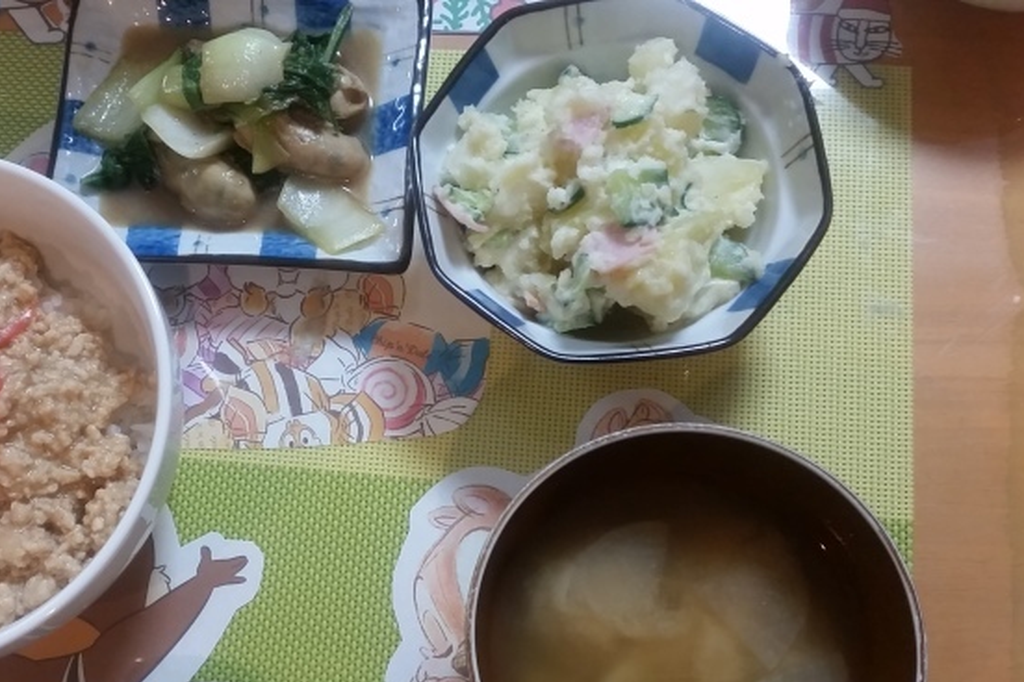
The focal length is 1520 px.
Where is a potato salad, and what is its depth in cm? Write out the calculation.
Position in the image: (609, 197)
Opposite edges: (438, 197), (757, 193)
Apparent size = sqrt((757 - 438)**2 + (197 - 193)**2) = 319 px
Real size ~ 8.6 cm
Distance from the camera = focal length * real size / apparent size = 1520 * 8.6 / 319 = 41.0 cm
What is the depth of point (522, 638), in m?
0.378
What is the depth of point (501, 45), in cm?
42.8
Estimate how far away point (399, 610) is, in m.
0.422
